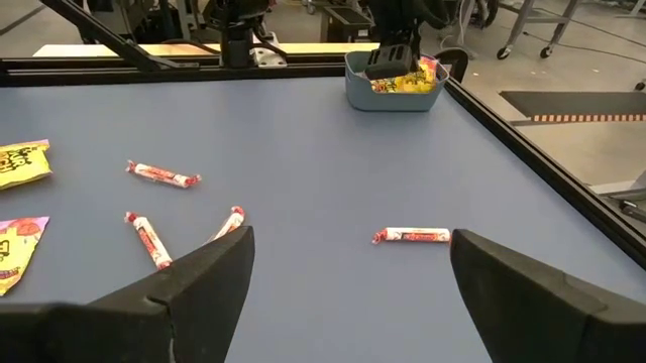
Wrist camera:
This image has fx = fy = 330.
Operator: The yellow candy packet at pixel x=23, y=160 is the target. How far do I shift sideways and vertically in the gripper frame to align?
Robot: The in-plane displacement from the gripper axis to the yellow candy packet at pixel x=23, y=160 amounts to 32.5 cm left and 4.1 cm down.
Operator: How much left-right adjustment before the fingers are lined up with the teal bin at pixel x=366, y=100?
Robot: The left/right gap between the gripper fingers and the teal bin at pixel x=366, y=100 measures 5.2 cm right.
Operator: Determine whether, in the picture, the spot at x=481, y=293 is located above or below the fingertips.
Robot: The spot at x=481, y=293 appears below the fingertips in the picture.
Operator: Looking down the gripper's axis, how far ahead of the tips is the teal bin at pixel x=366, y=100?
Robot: The gripper's remaining advance to be level with the teal bin at pixel x=366, y=100 is 41.3 cm.
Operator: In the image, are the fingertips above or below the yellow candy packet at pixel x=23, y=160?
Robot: In the image, the fingertips are below the yellow candy packet at pixel x=23, y=160.
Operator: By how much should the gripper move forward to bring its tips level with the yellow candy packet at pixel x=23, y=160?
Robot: The forward offset of the yellow candy packet at pixel x=23, y=160 from the gripper's fingertips along the gripper's axis is 22.7 cm.
